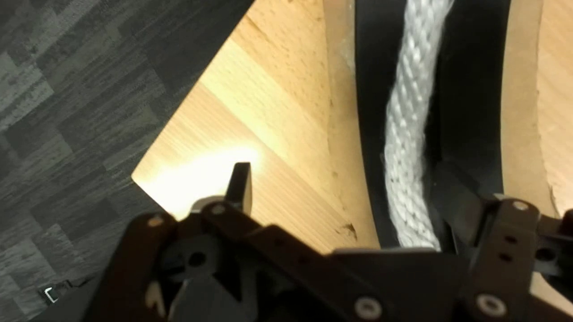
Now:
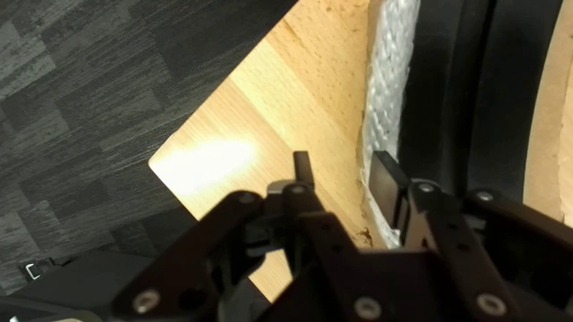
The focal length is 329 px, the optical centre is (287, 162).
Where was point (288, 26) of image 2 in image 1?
[252, 22]
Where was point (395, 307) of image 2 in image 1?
on the gripper
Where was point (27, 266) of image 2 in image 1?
[46, 290]
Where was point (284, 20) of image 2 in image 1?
[247, 16]
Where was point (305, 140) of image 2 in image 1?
[283, 137]
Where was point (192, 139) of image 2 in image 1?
[171, 147]
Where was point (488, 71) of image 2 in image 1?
[448, 42]
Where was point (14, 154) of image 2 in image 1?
[23, 182]
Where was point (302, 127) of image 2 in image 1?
[278, 124]
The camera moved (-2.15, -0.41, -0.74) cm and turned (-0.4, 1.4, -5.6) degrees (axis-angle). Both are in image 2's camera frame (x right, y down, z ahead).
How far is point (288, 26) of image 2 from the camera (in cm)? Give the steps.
In image 1: (252, 22)
Lens distortion: small
Without the rotation = (252, 22) rotated by (0.4, -1.4, 5.6) degrees = (258, 16)
Disparity in x = 258 - 288 = -30 px
Pixels from centre = 258 - 287 = -29 px
Depth = (focal length × move right - pixels from centre × move ahead) / disparity = (329 × (-2.15) - (-29) × (-0.74)) / (-30) = (-707.35 - 21.46) / (-30) = -728.81 / (-30) = 24.3 cm
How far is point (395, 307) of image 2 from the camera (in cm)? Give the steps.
In image 1: it moves with the camera, so can't triangulate
Estimated depth ≈ 7.6 cm
